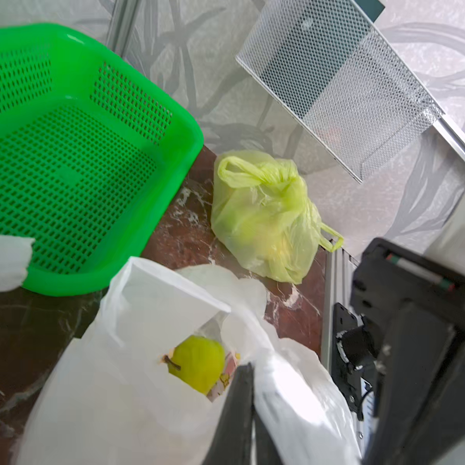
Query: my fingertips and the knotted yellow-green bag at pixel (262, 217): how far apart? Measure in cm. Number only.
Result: 37
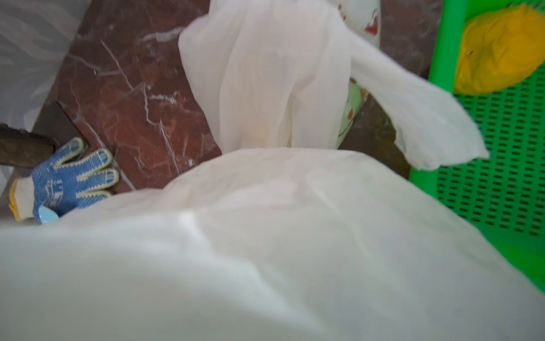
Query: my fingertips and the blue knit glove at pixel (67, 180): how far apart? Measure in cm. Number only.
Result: 42
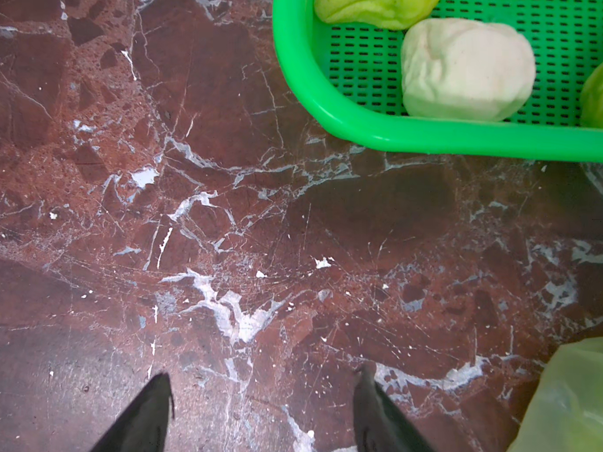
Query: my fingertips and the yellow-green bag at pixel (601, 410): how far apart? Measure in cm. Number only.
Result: 24
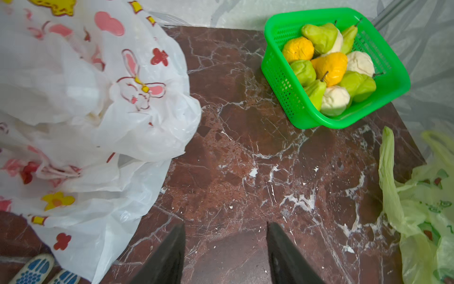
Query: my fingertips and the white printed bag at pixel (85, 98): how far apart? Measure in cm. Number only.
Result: 17
